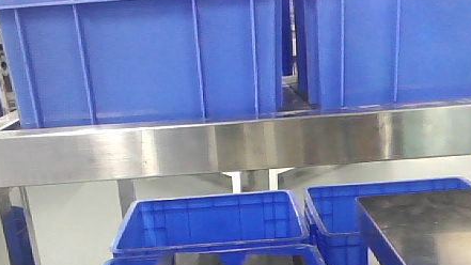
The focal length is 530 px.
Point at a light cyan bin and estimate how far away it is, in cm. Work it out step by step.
Location: (187, 51)
Opposite edges: (10, 65), (280, 45)
Size in pixels = √((280 − 10)² + (65 − 45)²) = 271 px
Physical size ≈ 31.9 cm
Depth = focal length × physical size / size in pixels = 530 × 31.9 / 271 = 62.4 cm
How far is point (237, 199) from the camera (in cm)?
141.5
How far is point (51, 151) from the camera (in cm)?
59.6
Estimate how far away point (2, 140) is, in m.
0.59
